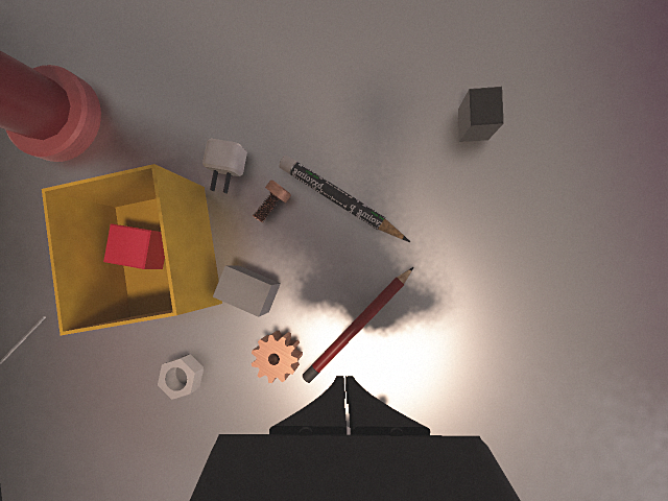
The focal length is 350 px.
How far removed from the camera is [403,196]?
0.311 metres

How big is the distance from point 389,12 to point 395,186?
16.1cm

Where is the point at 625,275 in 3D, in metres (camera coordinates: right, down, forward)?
(0.241, 0.020, 0.288)

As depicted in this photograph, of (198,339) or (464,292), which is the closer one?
(464,292)

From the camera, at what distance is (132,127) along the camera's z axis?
1.127ft

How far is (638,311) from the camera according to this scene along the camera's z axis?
11.26 inches

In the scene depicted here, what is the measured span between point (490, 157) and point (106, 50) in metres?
0.386

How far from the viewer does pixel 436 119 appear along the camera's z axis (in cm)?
31.1

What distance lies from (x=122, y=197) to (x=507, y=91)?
0.355 metres

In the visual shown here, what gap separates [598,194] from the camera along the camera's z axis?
0.293 meters

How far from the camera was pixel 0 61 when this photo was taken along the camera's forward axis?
0.877ft

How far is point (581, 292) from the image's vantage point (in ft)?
0.956

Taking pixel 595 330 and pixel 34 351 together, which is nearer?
pixel 595 330

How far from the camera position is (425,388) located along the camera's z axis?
0.992 ft

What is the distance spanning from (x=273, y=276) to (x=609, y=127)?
0.316 m

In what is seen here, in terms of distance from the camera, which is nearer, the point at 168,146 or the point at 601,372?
the point at 601,372

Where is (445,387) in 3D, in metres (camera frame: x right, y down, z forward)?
(0.096, 0.118, 0.301)
